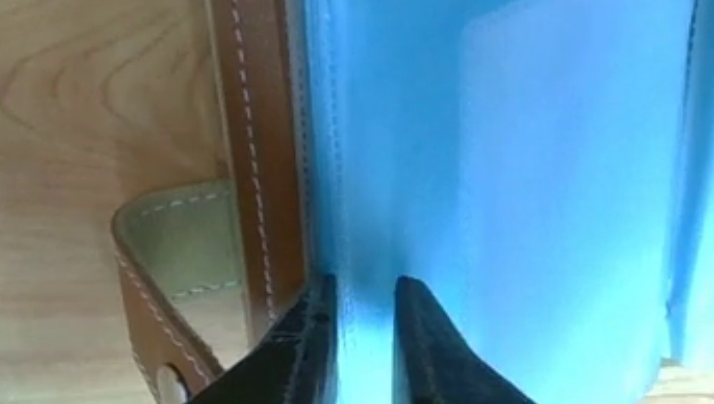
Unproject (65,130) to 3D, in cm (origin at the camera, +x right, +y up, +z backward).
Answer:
(-4.1, 1.0, -12.7)

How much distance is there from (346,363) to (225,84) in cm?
5.1

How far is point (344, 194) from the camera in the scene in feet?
0.44

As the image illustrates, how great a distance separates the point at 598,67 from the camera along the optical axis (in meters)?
0.14

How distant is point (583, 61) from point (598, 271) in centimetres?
3.9

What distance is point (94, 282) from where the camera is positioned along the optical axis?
0.14m

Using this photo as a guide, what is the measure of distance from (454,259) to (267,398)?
56mm

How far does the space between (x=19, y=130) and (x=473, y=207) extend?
6.7 cm

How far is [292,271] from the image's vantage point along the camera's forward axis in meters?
0.14

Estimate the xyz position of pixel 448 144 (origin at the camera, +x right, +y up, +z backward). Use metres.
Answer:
(0.014, 0.009, -0.133)

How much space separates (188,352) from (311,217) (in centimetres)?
2.7

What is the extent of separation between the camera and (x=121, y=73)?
12.5cm

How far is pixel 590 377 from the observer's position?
0.540 feet

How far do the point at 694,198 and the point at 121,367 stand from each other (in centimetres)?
10.5

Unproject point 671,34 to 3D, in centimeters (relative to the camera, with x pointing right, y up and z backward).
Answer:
(5.1, 2.7, -14.4)

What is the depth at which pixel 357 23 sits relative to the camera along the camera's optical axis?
0.400ft

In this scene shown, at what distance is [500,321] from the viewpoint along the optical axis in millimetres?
151

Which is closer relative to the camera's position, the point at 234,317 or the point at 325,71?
the point at 325,71

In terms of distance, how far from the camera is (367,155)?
0.13 metres

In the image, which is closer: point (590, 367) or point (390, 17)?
point (390, 17)
